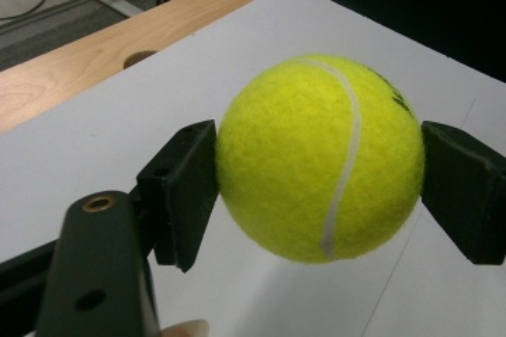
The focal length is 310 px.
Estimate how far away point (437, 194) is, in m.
0.09
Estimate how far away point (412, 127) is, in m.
0.08
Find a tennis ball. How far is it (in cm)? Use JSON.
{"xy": [319, 159], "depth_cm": 6.6}
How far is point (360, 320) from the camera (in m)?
0.19
